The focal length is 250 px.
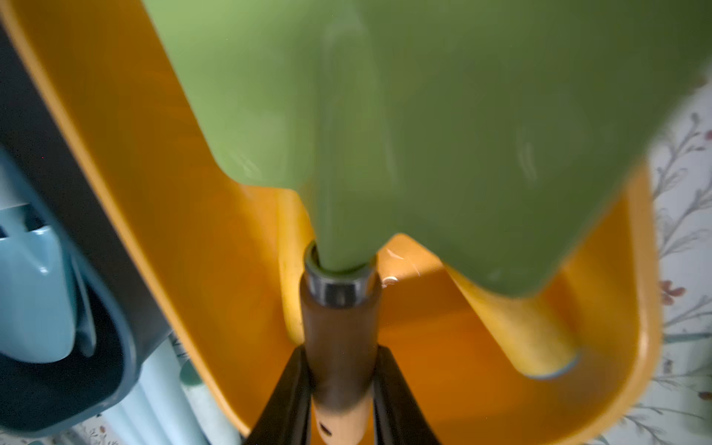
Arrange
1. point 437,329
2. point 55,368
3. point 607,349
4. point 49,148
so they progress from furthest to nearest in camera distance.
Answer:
point 55,368 > point 437,329 > point 49,148 > point 607,349

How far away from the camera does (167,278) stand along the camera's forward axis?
103 mm

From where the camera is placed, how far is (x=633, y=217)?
6.7 cm

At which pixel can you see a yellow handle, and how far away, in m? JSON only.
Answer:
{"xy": [531, 331], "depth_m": 0.098}

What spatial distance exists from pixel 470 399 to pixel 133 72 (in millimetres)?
206

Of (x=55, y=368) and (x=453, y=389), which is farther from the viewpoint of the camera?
(x=55, y=368)

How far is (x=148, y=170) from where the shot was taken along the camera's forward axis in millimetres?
107

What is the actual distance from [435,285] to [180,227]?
5.39 inches

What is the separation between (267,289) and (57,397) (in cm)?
14.5

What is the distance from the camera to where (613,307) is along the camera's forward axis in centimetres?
8.1

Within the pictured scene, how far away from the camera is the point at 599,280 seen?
0.084 m

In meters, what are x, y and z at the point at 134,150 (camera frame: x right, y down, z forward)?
(-0.088, -0.026, 0.104)

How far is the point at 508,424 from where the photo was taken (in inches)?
4.03

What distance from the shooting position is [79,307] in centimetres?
17.2

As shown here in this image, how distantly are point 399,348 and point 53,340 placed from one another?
228 millimetres

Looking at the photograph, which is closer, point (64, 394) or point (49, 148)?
point (49, 148)

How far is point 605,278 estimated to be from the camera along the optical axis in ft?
0.265

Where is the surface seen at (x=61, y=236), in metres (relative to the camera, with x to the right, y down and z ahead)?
(-0.115, 0.007, 0.101)
